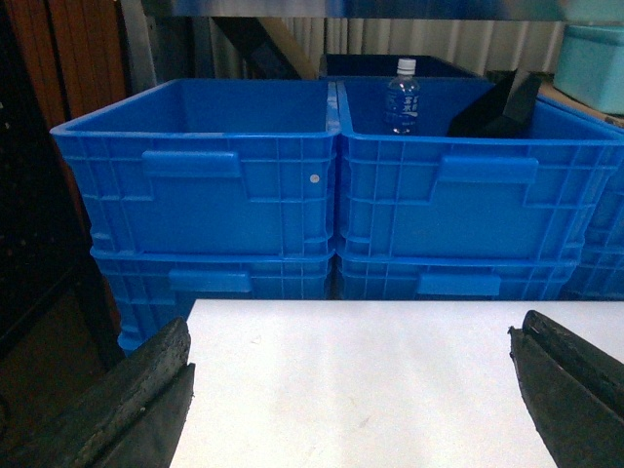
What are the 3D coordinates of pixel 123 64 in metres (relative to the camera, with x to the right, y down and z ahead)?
(-0.374, -0.341, 0.741)

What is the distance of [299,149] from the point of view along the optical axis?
0.419 metres

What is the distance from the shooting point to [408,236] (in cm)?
48.2

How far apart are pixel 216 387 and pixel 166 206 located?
21.2 centimetres

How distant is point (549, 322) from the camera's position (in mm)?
94

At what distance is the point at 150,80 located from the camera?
70.4cm

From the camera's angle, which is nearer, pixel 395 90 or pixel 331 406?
pixel 331 406

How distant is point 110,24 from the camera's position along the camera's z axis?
71.6 centimetres

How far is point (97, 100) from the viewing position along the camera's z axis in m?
0.785

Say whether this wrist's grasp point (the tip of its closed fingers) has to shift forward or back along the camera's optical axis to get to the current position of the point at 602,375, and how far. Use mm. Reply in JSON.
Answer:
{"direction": "back", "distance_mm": 22}

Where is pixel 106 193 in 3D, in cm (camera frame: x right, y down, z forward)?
(-24.6, -5.8, 45.1)

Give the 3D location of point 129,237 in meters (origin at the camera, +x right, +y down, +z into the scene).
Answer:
(-0.235, -0.008, 0.481)

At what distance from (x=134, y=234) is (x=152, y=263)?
0.145 feet

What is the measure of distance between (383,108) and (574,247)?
448mm

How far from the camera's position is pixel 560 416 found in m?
0.084

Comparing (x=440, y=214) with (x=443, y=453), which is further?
(x=440, y=214)

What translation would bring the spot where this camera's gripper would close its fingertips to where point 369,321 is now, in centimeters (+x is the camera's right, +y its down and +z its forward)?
(4.9, 7.0, 37.3)

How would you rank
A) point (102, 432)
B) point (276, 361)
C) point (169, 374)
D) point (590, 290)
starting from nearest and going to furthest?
point (102, 432) < point (169, 374) < point (276, 361) < point (590, 290)

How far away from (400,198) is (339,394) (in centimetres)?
22.5

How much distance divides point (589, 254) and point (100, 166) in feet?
2.036

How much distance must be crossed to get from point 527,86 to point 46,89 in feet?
2.917

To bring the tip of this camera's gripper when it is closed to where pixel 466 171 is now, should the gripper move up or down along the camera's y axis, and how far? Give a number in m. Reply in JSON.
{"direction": "up", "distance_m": 0.101}

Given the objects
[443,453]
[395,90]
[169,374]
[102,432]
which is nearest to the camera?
[102,432]

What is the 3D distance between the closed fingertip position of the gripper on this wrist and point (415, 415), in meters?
0.305

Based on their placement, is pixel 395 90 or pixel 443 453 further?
pixel 395 90

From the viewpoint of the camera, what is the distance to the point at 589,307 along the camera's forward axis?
49.7 cm

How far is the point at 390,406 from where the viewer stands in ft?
1.216
